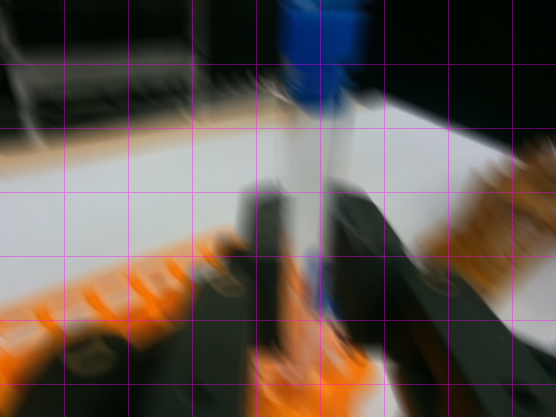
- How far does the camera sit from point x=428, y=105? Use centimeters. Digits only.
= 121.3
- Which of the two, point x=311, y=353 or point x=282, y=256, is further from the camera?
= point x=311, y=353
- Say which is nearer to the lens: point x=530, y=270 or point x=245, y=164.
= point x=530, y=270
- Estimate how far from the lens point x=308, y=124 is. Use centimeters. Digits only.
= 7.0
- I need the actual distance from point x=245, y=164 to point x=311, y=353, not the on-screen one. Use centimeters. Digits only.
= 34.6
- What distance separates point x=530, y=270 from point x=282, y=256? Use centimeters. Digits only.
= 34.1
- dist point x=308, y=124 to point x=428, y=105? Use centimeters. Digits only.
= 127.7
